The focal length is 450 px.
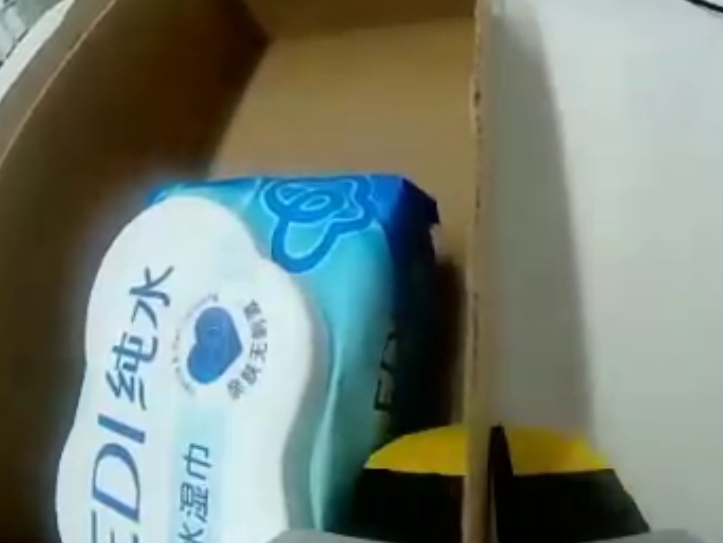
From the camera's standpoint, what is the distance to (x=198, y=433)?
8.2cm

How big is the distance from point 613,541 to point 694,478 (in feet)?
0.23

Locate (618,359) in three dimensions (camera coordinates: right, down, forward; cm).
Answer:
(7.6, 2.9, 11.8)

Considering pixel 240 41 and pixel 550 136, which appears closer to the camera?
pixel 550 136

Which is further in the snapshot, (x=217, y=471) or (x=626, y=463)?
(x=626, y=463)

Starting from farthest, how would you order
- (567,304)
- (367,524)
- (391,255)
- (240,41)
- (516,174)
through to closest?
(240,41) > (516,174) > (567,304) > (391,255) > (367,524)

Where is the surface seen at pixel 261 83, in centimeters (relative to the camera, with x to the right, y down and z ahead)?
(-5.8, -9.8, 22.3)

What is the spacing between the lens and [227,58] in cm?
22.0

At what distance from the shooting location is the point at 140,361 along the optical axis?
3.67 inches

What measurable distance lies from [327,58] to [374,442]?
0.19 meters

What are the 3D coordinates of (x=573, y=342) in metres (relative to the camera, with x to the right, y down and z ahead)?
(0.064, 0.023, 0.125)

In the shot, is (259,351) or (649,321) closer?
(259,351)

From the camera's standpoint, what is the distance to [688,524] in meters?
0.09

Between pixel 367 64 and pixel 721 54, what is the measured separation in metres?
0.19

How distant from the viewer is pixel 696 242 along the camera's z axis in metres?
0.12

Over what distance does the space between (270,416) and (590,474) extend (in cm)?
6.3

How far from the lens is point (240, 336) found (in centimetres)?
8.9

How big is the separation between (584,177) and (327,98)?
123mm

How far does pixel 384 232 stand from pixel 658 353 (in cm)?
9.2

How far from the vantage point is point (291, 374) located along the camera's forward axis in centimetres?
8.2

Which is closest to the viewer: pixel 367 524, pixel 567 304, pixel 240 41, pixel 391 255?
pixel 367 524

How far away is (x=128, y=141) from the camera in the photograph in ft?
0.54

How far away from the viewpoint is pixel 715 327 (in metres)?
0.11
